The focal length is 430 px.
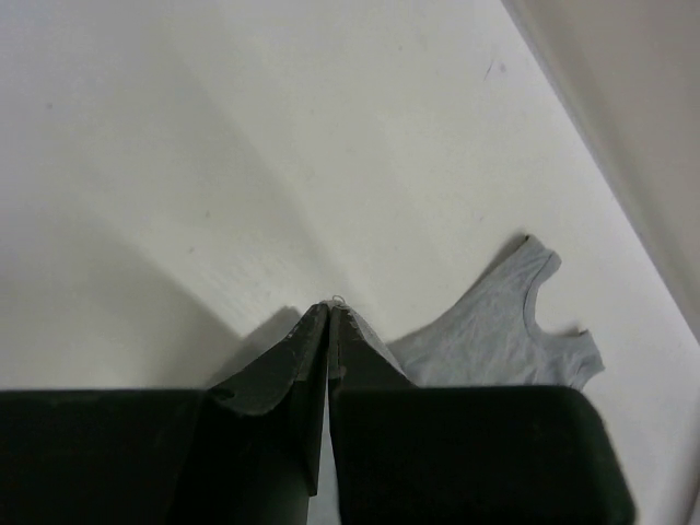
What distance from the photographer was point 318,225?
0.305 metres

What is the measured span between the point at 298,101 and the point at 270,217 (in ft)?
0.276

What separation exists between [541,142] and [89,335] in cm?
42.5

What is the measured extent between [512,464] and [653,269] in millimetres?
642

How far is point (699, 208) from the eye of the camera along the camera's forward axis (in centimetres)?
47.2

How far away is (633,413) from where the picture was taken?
51.9cm

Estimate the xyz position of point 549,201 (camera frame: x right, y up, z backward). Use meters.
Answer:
(0.212, 0.068, -0.433)

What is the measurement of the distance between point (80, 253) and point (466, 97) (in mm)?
324

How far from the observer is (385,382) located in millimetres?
80

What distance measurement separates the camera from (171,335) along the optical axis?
0.257 metres

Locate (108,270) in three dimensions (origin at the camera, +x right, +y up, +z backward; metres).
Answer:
(-0.132, -0.001, -0.240)

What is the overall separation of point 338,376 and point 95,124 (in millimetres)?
229

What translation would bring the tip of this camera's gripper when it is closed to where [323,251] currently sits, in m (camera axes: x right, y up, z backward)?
(-0.009, 0.029, -0.157)

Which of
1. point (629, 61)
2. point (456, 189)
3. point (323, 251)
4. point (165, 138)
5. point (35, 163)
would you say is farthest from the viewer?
point (629, 61)

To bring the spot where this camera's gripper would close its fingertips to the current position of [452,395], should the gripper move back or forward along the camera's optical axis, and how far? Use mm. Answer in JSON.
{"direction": "back", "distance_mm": 117}

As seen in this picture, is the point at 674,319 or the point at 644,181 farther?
the point at 674,319

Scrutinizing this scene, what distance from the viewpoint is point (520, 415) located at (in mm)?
32

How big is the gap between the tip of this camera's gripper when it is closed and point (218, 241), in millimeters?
146

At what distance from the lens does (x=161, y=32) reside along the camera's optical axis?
0.252m

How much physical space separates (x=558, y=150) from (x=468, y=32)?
0.510ft

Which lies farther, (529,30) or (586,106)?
(586,106)

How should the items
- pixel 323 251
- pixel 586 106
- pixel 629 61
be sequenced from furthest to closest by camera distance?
pixel 586 106, pixel 629 61, pixel 323 251

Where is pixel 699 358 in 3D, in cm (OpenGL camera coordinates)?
(51.3, -12.8, -60.5)

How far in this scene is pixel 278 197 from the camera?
0.290m

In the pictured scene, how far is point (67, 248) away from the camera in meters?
0.230

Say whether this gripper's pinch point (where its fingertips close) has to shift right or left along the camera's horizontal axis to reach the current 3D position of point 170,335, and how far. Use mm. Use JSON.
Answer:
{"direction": "left", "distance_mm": 99}

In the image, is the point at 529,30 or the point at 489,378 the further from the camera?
the point at 529,30
